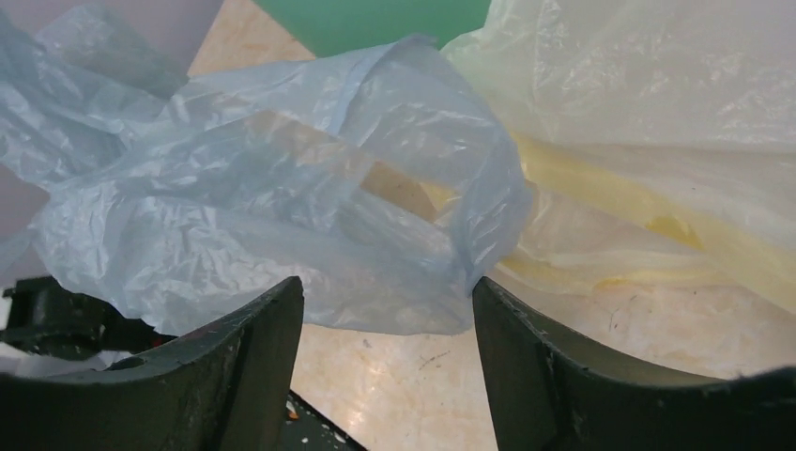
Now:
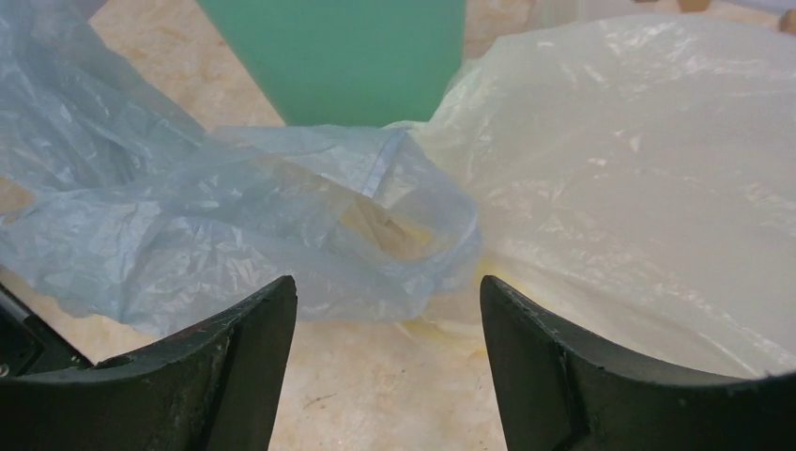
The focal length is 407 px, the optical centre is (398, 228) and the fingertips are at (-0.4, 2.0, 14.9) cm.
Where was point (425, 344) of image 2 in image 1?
[539, 285]
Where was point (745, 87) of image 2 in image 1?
out of view
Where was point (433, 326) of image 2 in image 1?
[544, 264]
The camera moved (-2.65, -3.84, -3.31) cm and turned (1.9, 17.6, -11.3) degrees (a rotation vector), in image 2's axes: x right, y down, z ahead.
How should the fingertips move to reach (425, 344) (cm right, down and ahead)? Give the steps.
Match in image 1: (539, 285)
Lens distortion: small
Without the rotation = (539, 285) rotated by (-1.9, -17.6, 11.3) degrees = (396, 309)
Parallax in y = 309 − 344 = -35 px
Pixels from centre = 309 − 228 = 81 px
Depth = (focal length × move down − pixels from centre × move ahead) ÷ parallax = (407 × (-3.84) − 81 × (-3.31)) ÷ (-35) = (-1562.88 − (-268.11)) ÷ (-35) = -1294.77 ÷ (-35) = 37.0 cm
Right of the camera = (x − centre x) × depth ÷ focal length = (425 − 398) × 37.0 ÷ 407 = 2.5 cm
Down from the camera = (y − centre y) × depth ÷ focal length = (344 − 228) × 37.0 ÷ 407 = 10.5 cm
Offset = (right, down, depth) − fingertips = (2.5, 10.5, 37.0) − (-0.4, 2.0, 14.9) = (2.9, 8.5, 22.1) cm
Between the fingers? no
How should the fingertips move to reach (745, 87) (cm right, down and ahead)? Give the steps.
Match in image 1: out of view, so can't triangulate
Estimated depth ≈ 24.9 cm
Right of the camera ≈ 21.6 cm
Down from the camera ≈ -8.7 cm
Offset = (right, down, depth) − fingertips = (21.6, -8.7, 24.9) − (-0.4, 2.0, 14.9) = (22.0, -10.7, 10.0) cm
Between the fingers? no
